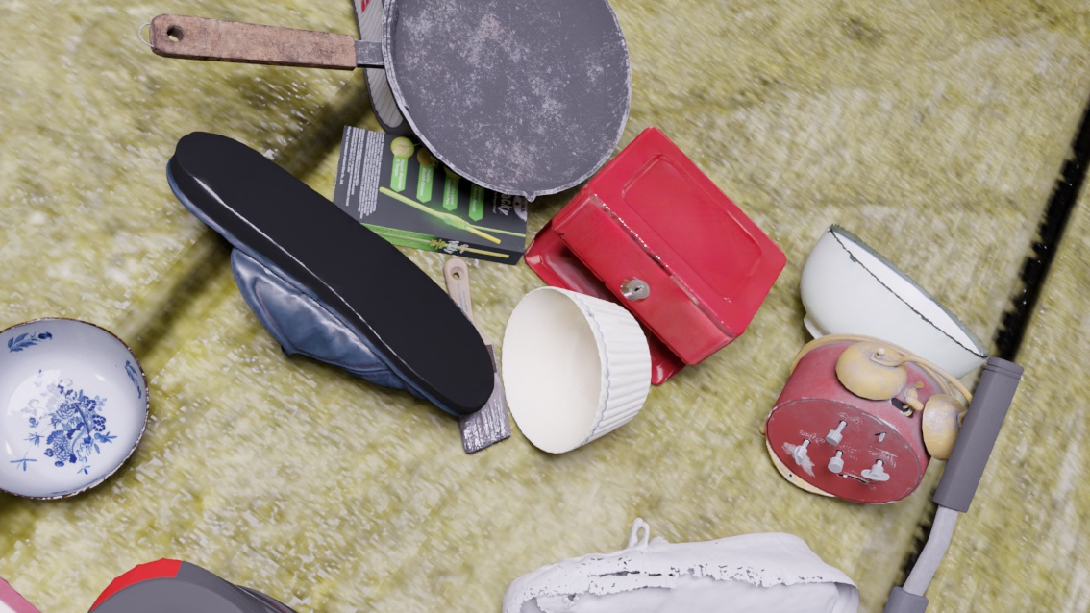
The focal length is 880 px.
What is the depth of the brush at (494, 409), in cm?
65.6
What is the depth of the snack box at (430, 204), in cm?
68.2
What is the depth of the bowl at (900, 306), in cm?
69.6
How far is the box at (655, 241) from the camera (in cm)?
67.0
